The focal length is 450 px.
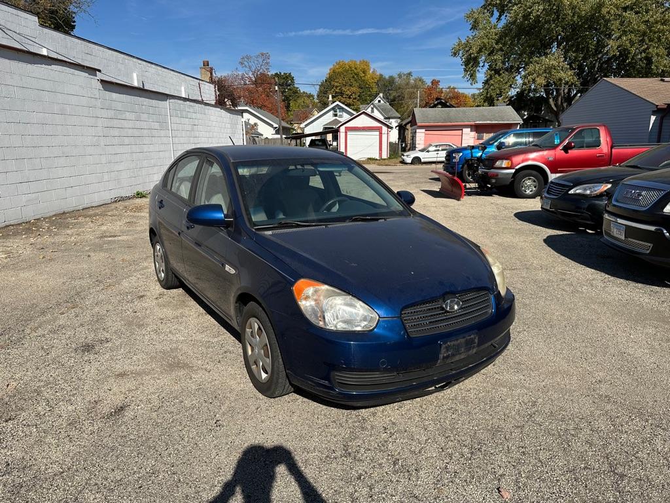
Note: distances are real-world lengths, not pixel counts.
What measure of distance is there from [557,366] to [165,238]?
3.78m

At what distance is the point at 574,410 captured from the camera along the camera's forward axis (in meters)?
2.91

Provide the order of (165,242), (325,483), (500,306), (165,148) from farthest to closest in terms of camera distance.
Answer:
(165,148), (165,242), (500,306), (325,483)

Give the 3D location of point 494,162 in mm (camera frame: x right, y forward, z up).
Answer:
(4208, 12016, 2341)

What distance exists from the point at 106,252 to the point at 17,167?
136 inches

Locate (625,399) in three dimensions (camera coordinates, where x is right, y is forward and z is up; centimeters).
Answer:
(193, 303, -98)

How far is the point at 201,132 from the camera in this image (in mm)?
17844

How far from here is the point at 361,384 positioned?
2492mm

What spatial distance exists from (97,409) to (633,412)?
3.44 m

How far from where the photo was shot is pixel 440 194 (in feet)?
43.6

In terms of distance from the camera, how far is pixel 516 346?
3.78 meters

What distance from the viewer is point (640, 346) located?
12.4 feet

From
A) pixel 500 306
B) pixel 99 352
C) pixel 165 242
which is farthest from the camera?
pixel 165 242

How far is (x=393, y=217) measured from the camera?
3811 mm

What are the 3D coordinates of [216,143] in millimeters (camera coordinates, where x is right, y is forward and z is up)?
(-5220, 20000, 4760)

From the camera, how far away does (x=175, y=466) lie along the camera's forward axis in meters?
2.44

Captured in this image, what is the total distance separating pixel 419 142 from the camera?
39.3m

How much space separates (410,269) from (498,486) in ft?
4.08

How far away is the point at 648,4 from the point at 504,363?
130ft

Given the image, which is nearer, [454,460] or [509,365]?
[454,460]

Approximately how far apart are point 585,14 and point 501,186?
28.2 m

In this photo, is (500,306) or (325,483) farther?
(500,306)
